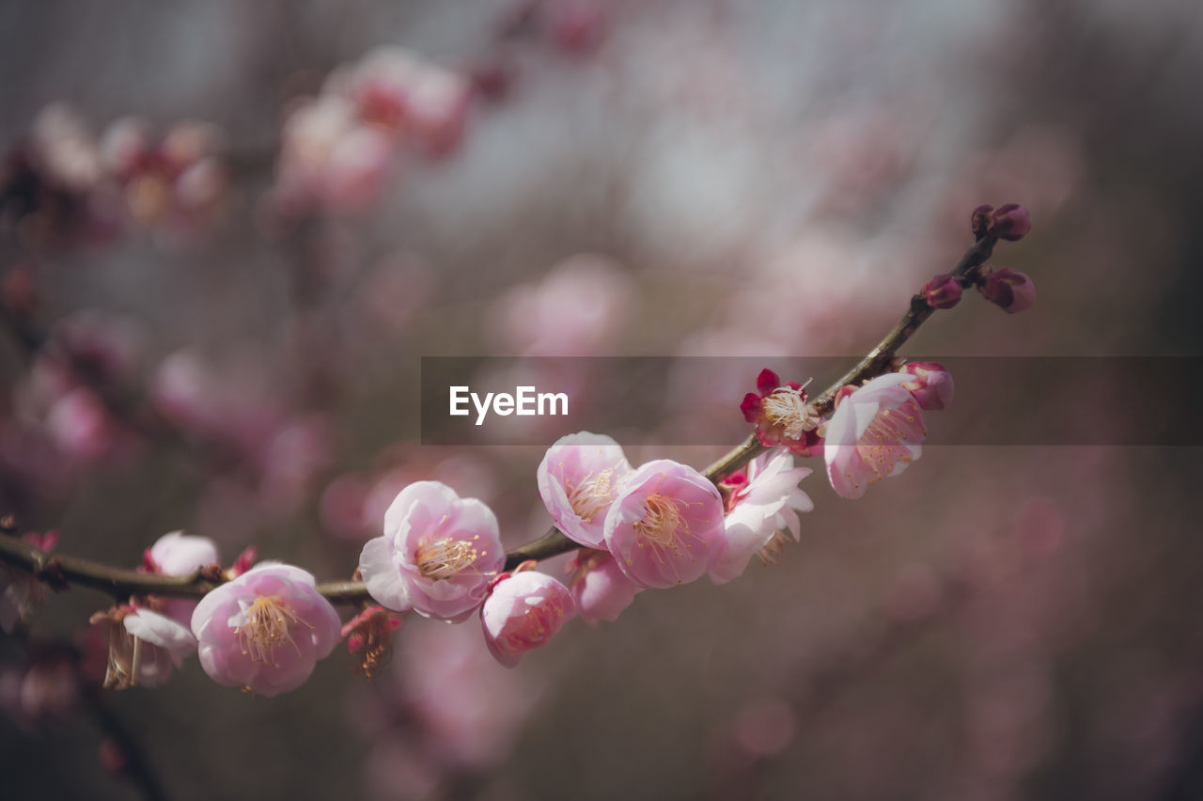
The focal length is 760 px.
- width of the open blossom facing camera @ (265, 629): 2.3 cm
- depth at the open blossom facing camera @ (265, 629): 13.0 cm
